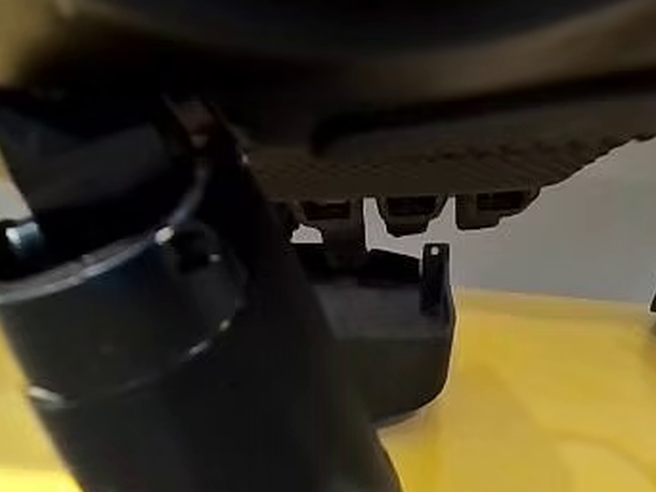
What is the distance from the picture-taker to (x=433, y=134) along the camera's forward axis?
0.205ft

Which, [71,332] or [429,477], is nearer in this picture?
[71,332]

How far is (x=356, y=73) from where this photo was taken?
0.054m

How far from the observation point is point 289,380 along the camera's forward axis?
6.2 centimetres

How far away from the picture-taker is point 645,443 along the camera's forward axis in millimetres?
227

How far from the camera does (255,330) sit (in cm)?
5.9

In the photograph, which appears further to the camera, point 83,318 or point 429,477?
point 429,477

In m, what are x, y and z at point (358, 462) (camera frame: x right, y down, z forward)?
(0.004, 0.026, 0.067)

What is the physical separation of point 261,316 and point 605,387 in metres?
0.280

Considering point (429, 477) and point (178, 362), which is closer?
point (178, 362)

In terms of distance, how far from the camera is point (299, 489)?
6.2 centimetres

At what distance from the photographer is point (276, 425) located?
0.198 feet

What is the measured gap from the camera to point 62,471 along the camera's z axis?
0.648ft

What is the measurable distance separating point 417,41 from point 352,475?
0.153ft

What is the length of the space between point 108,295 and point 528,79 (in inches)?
1.71

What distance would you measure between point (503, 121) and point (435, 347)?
0.586 feet

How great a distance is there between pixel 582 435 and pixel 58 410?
0.757 feet

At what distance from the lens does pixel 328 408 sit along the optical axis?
0.065 m

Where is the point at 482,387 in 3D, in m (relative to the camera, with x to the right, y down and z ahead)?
(0.079, 0.072, 0.283)

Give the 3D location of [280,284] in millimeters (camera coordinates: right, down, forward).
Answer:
(-5, 4, 62)
